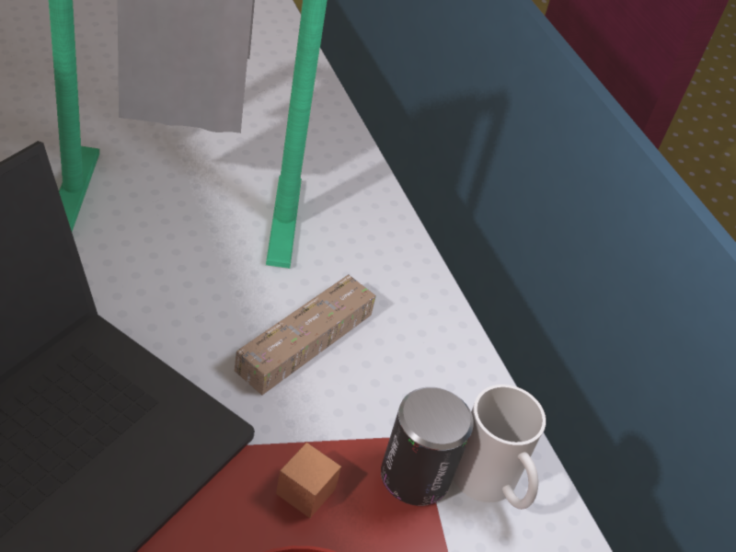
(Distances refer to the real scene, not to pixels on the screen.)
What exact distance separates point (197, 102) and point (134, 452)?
1.288 ft

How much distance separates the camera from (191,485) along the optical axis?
0.98 meters

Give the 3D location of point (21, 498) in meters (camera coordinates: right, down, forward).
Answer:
(-0.326, 0.209, 0.943)

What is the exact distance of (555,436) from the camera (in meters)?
1.55

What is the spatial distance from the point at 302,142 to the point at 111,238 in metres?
0.26

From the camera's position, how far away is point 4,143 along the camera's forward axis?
4.239ft

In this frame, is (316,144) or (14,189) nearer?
(14,189)

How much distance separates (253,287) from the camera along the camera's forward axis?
1.19 metres

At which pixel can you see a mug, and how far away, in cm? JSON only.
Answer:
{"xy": [495, 457], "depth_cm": 98.0}

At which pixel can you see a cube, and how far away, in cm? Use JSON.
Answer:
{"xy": [308, 479], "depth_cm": 97.0}

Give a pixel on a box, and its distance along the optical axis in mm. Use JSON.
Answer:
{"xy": [304, 334], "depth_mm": 1105}

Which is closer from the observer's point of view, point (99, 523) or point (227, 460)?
point (99, 523)

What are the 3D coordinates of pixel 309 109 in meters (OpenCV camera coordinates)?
(-0.066, -0.189, 1.138)

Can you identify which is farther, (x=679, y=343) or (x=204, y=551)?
(x=679, y=343)

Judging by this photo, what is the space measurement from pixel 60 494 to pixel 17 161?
322mm

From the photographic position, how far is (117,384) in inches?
41.26

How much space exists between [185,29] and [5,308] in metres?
0.34

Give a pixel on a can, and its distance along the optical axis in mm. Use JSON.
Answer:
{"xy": [426, 445], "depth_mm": 942}

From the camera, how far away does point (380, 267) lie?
4.093 feet

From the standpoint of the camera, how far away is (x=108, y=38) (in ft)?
4.88

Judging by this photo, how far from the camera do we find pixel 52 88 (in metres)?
1.39
